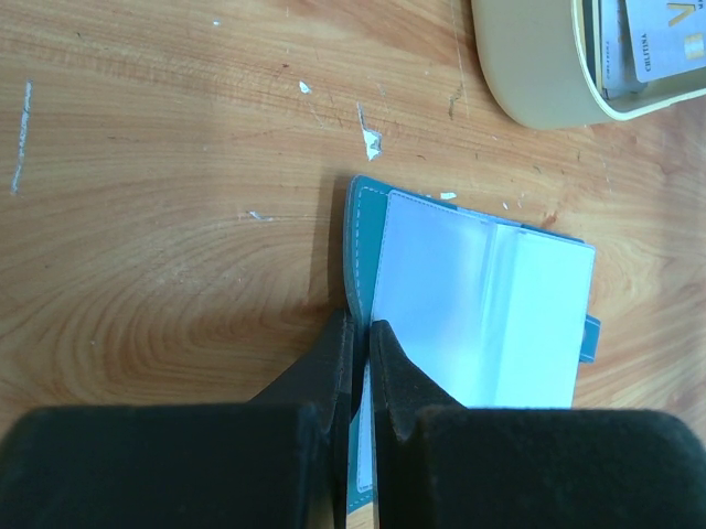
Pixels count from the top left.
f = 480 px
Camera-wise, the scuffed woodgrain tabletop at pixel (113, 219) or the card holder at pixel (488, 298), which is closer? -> scuffed woodgrain tabletop
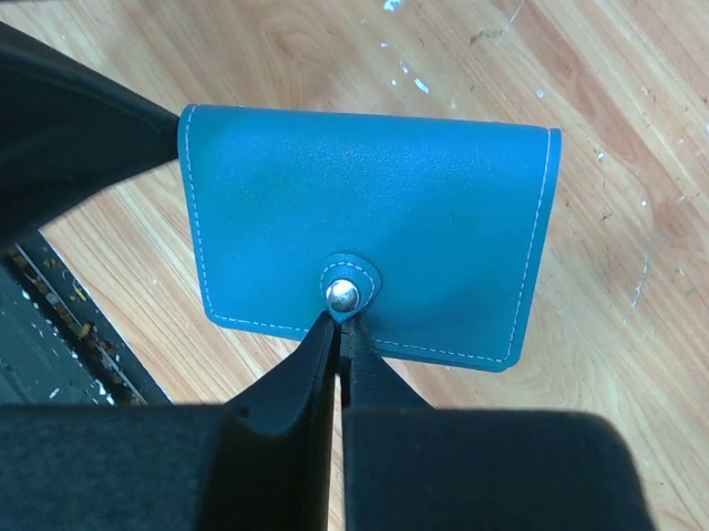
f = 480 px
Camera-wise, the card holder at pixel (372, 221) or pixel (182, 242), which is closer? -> card holder at pixel (372, 221)
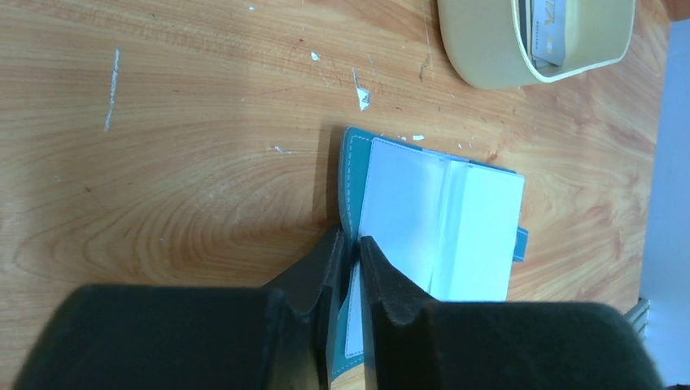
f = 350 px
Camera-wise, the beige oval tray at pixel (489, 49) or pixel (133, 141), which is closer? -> pixel (133, 141)
